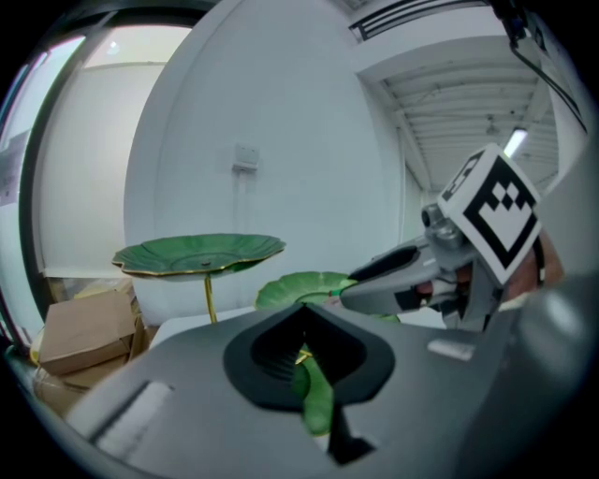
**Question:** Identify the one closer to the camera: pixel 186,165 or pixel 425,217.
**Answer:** pixel 425,217

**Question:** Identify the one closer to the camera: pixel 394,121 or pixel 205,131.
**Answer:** pixel 205,131

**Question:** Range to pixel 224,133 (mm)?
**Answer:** 381

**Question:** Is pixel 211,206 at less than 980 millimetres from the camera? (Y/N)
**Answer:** Y.

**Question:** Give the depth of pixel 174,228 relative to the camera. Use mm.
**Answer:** 334

